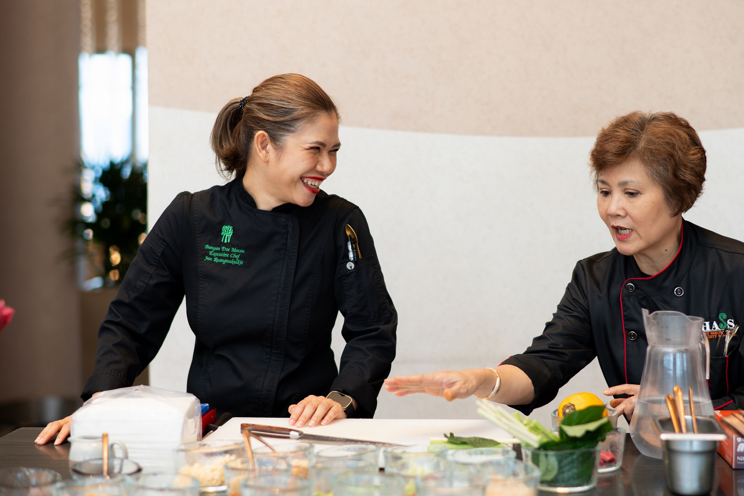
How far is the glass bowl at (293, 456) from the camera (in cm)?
123.7
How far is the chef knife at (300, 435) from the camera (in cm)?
150.6
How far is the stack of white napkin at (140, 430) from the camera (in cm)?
138.6
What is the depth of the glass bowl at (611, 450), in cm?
134.9
